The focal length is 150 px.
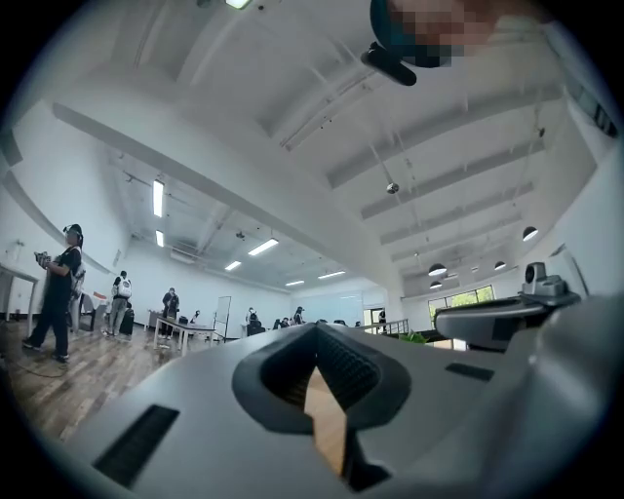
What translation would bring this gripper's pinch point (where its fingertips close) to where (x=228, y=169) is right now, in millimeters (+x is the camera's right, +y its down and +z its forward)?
(-842, -853, 1130)

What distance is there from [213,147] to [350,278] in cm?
616.4

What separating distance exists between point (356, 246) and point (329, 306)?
3.948m

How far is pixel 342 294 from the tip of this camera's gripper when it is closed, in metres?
6.360

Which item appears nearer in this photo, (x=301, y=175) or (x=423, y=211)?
(x=301, y=175)

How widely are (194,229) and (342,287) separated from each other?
20.022 feet

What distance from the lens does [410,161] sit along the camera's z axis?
2344 mm

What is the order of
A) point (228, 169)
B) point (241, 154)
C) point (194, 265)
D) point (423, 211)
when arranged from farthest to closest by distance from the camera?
1. point (194, 265)
2. point (423, 211)
3. point (241, 154)
4. point (228, 169)

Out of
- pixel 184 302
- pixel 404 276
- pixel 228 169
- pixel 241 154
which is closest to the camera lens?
pixel 228 169

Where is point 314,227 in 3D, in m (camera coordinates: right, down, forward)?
(0.028, -0.316, 2.119)

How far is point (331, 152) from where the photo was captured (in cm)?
231.3

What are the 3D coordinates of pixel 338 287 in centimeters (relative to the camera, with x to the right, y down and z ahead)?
(116.1, 171.8, 630.2)

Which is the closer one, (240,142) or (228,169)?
(228,169)

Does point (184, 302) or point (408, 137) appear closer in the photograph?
point (408, 137)

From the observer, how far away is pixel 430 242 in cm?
479.3

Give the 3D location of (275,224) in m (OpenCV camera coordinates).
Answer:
(-0.441, -0.293, 1.704)

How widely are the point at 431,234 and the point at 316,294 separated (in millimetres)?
5326

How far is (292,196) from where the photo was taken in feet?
6.277

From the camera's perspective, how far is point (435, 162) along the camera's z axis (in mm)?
2246

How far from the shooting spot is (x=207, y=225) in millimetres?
3951

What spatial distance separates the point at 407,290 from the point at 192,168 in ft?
25.797

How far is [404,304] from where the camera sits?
231.21 inches

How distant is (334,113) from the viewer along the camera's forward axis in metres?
1.526

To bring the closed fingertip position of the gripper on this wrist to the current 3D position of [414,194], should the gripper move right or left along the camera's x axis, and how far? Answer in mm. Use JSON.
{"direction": "right", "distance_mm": 2465}

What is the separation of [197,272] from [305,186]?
5915 mm

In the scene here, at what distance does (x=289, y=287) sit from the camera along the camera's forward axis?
291.59 inches

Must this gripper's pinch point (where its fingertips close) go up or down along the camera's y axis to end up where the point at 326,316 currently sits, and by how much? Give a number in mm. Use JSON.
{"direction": "down", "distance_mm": 2872}
